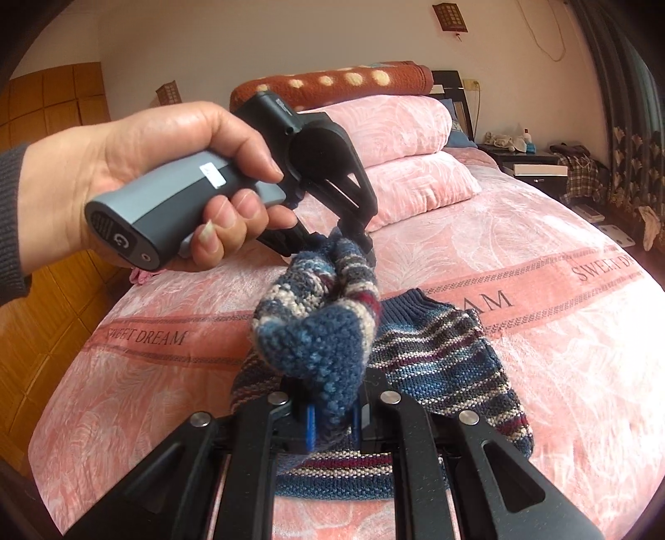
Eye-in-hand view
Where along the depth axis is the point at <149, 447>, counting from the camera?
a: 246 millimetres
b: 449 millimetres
a: 246 millimetres
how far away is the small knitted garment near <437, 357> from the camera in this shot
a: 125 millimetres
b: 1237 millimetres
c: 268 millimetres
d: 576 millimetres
c: 268 millimetres
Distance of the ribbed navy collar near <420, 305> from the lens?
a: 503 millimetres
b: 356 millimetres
b: 356 millimetres
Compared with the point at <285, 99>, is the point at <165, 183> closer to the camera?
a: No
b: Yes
b: Yes
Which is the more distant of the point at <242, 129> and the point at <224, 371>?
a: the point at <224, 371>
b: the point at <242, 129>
a: the point at <224, 371>
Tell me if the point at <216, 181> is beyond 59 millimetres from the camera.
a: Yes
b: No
a: Yes
